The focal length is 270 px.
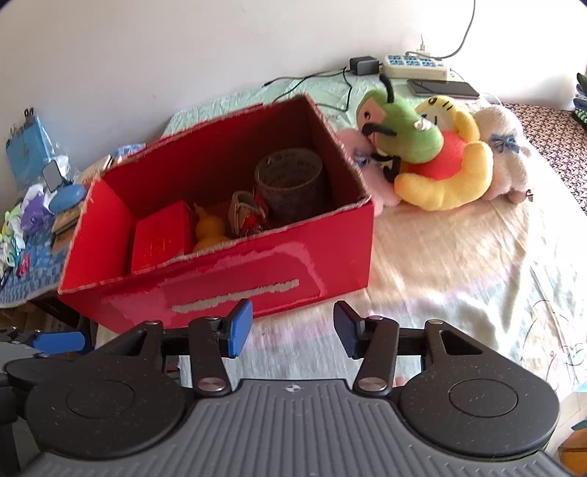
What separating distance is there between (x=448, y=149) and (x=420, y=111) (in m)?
0.091

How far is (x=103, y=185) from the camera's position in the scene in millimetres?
302

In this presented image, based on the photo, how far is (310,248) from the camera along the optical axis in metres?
0.201

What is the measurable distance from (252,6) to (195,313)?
0.652 m

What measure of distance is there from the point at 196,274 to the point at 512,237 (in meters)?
0.362

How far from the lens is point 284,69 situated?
1.997 feet

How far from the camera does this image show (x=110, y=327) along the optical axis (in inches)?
9.64

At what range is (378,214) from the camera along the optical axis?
310 mm

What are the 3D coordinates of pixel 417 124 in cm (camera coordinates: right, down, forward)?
(12.8, -11.8, 24.8)

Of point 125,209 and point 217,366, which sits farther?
point 125,209

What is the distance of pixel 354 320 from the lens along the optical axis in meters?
0.098

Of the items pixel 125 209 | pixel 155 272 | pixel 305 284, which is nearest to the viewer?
pixel 155 272

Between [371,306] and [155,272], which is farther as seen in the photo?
[371,306]

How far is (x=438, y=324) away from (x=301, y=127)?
297 millimetres

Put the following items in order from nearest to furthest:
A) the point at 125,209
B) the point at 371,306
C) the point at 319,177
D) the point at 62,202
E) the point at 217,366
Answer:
1. the point at 217,366
2. the point at 371,306
3. the point at 319,177
4. the point at 125,209
5. the point at 62,202

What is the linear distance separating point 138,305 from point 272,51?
64.0 cm

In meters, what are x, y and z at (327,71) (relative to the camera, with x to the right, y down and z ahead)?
(0.085, -0.435, 0.620)

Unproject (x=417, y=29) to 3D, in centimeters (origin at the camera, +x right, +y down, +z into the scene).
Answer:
(32.8, -55.8, 51.7)

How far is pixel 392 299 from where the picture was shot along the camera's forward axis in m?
0.265

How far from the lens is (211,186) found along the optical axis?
367mm

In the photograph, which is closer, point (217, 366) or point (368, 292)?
point (217, 366)

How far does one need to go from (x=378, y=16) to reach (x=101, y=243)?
75.6 centimetres

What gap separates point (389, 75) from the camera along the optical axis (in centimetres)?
55.1
